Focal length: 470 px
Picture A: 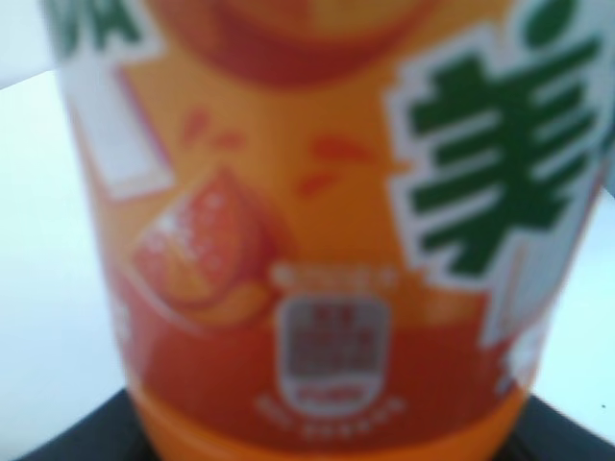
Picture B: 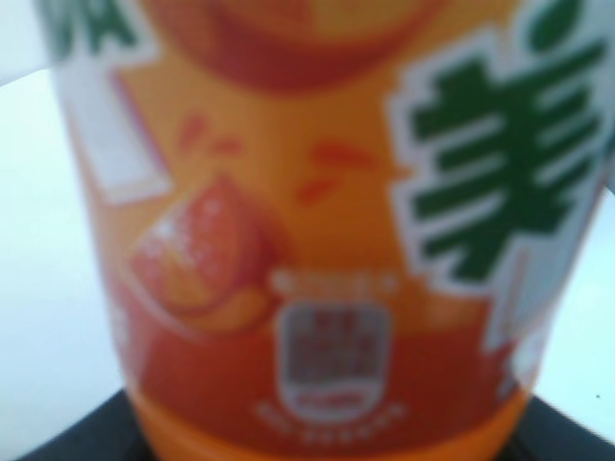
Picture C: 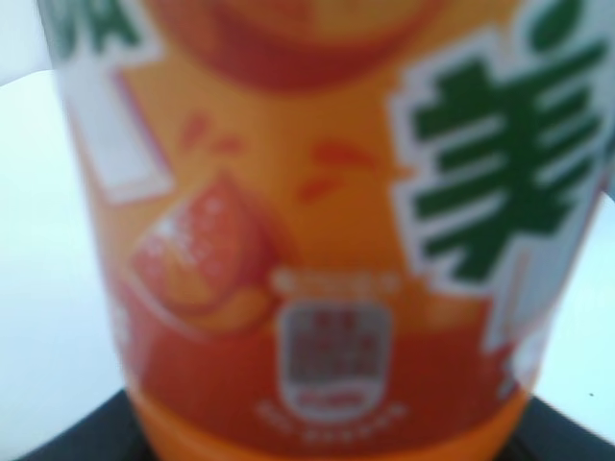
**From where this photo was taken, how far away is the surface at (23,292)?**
Approximately 22.0 centimetres

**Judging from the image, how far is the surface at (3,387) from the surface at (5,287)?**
Approximately 5.6 centimetres

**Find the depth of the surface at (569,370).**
Approximately 18.8 centimetres

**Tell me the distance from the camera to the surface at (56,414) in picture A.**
Approximately 17.7 centimetres

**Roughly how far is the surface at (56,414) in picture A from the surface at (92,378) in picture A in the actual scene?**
Approximately 1.8 centimetres

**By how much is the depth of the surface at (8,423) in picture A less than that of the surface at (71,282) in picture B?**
5.0 centimetres

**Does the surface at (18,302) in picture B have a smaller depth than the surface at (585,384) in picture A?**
No

